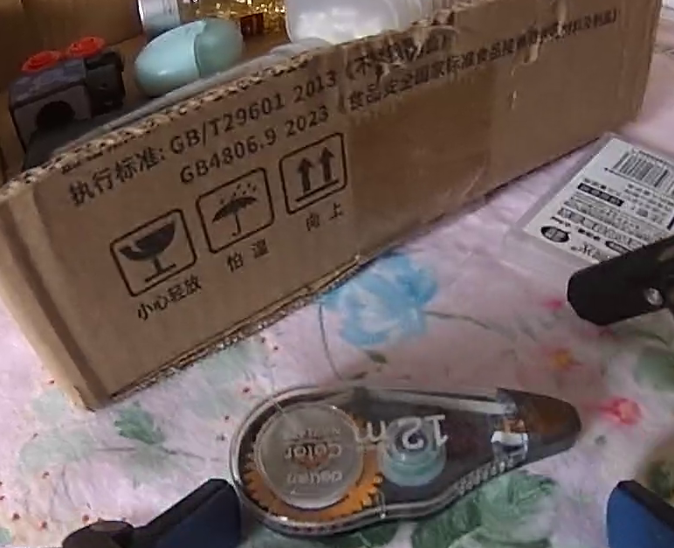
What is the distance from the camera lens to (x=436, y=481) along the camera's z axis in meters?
0.148

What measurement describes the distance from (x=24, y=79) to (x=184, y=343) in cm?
16.0

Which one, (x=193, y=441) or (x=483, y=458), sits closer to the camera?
(x=483, y=458)

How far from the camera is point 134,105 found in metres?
0.273

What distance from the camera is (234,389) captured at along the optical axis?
0.183 metres

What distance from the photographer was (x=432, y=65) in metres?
0.178

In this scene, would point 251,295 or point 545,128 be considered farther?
point 545,128

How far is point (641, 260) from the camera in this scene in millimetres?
160

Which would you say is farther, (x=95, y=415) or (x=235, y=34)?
(x=235, y=34)

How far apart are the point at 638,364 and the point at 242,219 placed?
120mm

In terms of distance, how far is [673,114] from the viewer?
0.276 metres

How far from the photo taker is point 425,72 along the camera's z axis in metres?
0.178

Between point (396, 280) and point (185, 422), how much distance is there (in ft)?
0.264

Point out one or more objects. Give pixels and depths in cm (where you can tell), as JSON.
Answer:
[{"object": "case", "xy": [624, 197], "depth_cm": 22.3}, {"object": "box", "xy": [276, 204], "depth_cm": 17.5}, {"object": "clear correction-tape dispenser", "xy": [396, 458]}]

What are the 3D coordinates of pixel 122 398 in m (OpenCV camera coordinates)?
(-0.063, 0.035, 0.180)

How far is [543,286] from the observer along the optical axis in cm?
20.2

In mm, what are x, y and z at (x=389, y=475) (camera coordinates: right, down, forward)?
(12, 47, 148)

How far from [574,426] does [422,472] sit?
0.043 metres
